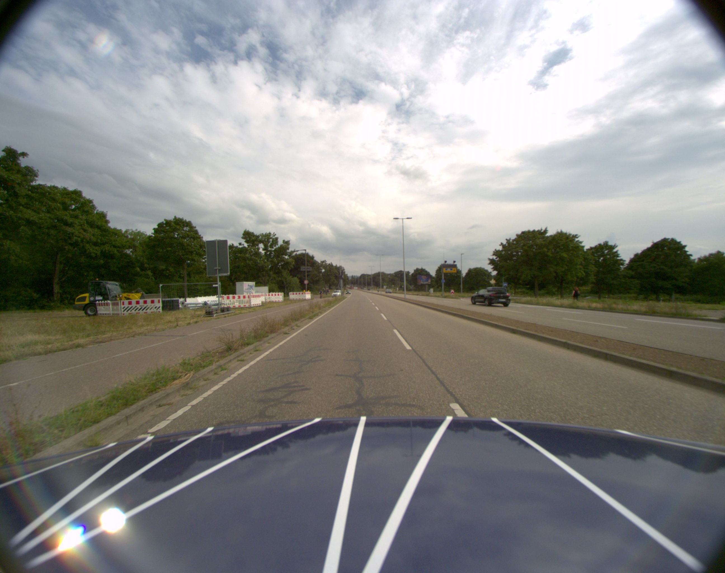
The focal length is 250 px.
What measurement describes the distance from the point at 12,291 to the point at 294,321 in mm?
38389

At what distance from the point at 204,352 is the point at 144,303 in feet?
45.4

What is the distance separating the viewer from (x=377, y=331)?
10.1 meters

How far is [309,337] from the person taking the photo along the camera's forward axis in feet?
28.9

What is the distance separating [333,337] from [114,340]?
267 inches

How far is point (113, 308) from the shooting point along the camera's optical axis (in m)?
16.7

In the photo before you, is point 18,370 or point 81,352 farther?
point 81,352

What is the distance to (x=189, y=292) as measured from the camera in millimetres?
36131

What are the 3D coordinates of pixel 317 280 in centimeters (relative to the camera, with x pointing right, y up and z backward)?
(-1349, 248, -7376)

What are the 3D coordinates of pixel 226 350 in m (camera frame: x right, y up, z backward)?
(-3.19, -1.41, -5.92)

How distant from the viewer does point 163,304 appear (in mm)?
16761

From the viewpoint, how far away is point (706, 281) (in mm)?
53102

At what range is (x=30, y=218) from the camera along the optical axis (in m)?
19.2

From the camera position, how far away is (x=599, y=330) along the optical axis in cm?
1002

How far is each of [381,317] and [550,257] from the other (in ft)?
127

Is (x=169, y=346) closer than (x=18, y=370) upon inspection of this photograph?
No

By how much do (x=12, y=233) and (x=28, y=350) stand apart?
27746 mm

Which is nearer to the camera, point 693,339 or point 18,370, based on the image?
point 18,370

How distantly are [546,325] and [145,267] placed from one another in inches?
2183

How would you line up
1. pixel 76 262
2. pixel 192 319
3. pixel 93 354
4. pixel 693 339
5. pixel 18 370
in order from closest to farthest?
pixel 18 370 → pixel 93 354 → pixel 693 339 → pixel 192 319 → pixel 76 262

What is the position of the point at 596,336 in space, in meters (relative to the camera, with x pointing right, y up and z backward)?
(7.80, -1.58, -8.55)

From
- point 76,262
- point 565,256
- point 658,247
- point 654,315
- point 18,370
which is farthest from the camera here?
point 658,247

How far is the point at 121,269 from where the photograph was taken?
112 ft
